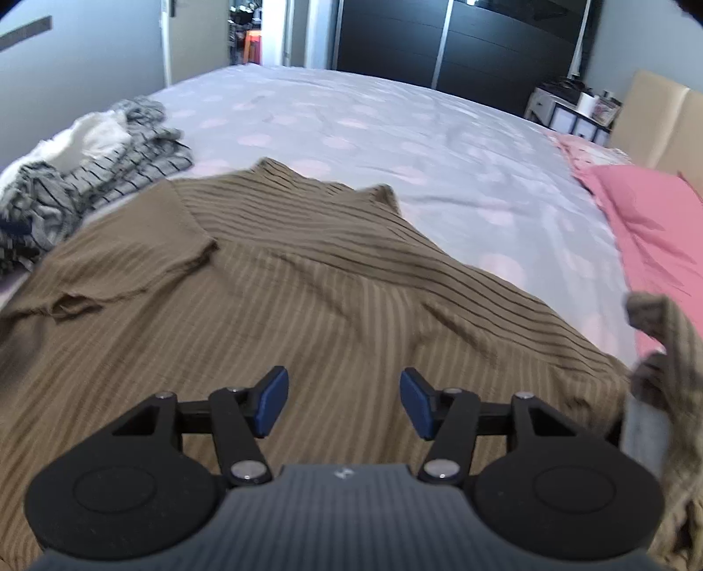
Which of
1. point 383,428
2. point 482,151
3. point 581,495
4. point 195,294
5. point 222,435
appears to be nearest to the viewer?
point 581,495

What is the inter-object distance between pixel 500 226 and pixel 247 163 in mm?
442

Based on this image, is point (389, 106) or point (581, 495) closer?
point (581, 495)

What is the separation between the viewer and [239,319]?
0.297m

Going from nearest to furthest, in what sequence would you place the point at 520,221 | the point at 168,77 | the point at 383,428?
the point at 383,428 → the point at 520,221 → the point at 168,77

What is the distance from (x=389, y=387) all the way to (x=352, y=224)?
20.8cm

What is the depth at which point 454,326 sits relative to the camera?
1.023ft

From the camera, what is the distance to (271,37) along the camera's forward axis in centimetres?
270.2

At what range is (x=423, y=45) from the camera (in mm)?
1728

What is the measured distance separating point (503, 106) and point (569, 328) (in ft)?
7.169

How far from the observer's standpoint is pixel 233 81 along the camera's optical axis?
102.3 centimetres

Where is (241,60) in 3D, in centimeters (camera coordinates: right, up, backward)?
(-126.5, 279.4, -301.1)

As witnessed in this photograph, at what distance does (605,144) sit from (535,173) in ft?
3.303

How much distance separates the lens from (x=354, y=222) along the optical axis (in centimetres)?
39.4

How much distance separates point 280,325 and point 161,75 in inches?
88.52

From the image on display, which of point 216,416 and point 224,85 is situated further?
point 224,85

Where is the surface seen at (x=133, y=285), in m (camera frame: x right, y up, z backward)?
(-0.235, 0.013, -0.306)

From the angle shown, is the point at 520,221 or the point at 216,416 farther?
the point at 520,221

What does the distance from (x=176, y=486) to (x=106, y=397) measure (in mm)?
258

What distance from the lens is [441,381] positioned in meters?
0.274

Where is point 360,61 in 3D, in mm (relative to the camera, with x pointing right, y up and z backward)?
(79, 1703, -1950)

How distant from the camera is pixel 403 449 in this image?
0.768 ft

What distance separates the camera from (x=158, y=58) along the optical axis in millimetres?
1429
